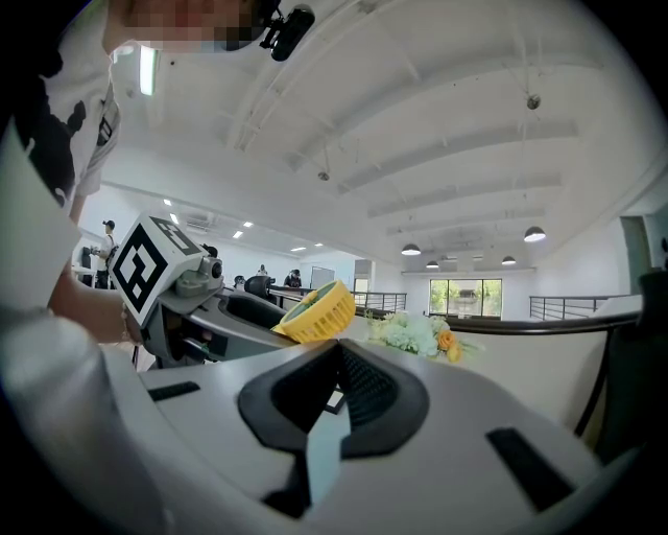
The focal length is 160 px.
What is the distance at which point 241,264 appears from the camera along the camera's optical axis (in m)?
4.888

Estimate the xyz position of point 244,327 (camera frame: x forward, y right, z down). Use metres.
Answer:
(0.113, -0.078, 0.052)

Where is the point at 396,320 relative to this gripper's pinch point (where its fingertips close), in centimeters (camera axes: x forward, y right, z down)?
(20.1, 12.4, 6.4)

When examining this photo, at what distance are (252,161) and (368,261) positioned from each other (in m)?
4.406

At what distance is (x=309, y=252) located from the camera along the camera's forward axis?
5.470m

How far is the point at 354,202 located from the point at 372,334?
469.8cm

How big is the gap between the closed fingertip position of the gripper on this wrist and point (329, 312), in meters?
0.022

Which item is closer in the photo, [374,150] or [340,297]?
[340,297]

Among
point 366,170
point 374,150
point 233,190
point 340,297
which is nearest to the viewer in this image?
point 340,297

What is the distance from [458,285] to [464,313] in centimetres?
110.1

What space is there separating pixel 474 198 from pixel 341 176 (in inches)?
134.32

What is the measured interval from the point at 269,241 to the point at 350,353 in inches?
223.84

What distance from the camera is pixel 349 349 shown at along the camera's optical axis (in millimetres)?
93

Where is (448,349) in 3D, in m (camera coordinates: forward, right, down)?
(0.250, 0.212, 0.167)

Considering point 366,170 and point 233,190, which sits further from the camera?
point 366,170

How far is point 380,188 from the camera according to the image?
3781mm

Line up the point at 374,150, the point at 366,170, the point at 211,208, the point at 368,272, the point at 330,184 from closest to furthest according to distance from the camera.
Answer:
the point at 211,208, the point at 374,150, the point at 366,170, the point at 330,184, the point at 368,272

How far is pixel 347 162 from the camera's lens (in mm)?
3060

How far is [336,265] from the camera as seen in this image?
5479mm

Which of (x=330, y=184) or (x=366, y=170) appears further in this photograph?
(x=330, y=184)

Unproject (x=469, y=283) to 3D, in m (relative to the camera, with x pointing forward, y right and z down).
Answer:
(4.920, 4.850, 0.745)

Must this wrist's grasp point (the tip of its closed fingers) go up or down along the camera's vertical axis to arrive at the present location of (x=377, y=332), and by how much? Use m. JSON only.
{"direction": "down", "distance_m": 0.097}

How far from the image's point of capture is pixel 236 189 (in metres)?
2.355

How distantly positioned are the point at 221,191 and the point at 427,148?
384.6 centimetres

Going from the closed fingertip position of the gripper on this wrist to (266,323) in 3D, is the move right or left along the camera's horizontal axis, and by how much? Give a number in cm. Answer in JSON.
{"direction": "left", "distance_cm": 8.4}

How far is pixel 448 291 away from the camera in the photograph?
542.0cm

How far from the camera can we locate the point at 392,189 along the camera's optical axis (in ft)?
12.340
